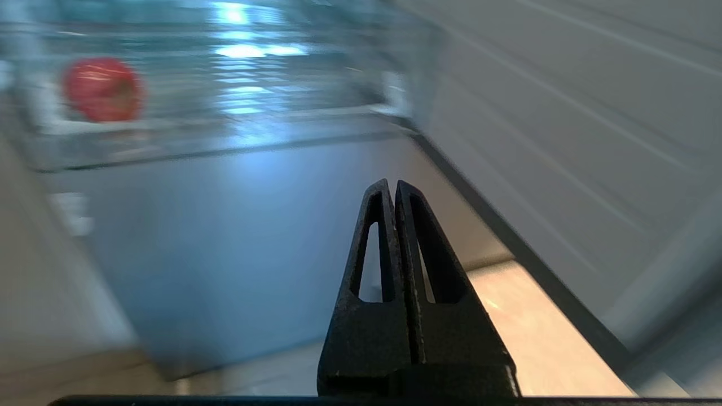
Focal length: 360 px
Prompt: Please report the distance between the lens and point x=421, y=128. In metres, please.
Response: 0.561 meters

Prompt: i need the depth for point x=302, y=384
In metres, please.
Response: 1.057 meters

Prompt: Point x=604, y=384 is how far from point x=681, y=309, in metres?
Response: 1.143 meters

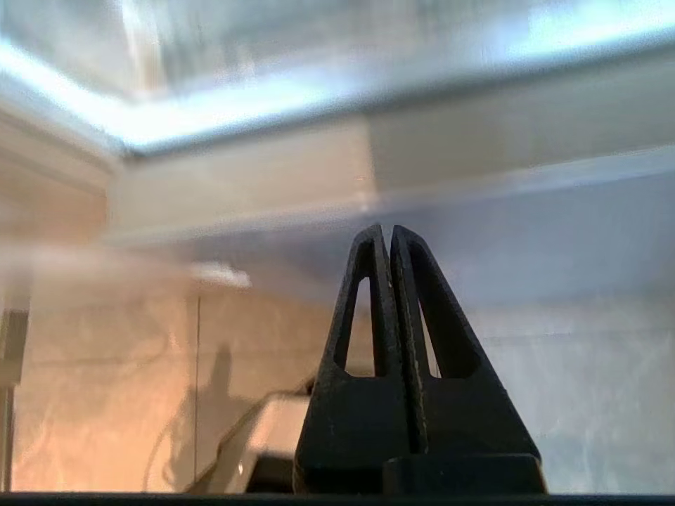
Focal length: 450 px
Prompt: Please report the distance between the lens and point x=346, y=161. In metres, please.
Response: 0.292 meters

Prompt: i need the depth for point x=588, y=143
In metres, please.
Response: 0.248 meters

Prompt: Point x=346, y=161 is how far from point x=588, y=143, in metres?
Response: 0.141 meters

